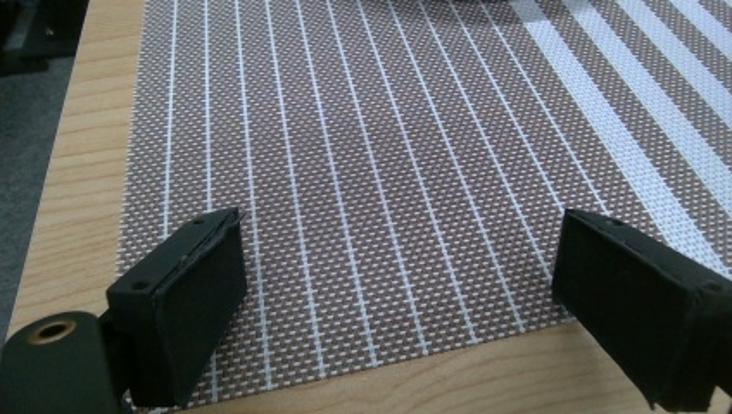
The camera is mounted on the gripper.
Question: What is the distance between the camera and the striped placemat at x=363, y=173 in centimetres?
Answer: ~11.9 cm

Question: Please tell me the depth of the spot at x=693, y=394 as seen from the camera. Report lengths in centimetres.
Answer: ~6.0 cm

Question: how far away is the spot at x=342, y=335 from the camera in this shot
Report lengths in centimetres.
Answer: ~9.6 cm

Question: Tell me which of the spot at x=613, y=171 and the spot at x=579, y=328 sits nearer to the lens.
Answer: the spot at x=579, y=328

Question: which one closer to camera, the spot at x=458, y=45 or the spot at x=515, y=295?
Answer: the spot at x=515, y=295

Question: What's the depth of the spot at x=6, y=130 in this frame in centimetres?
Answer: ~91.1 cm

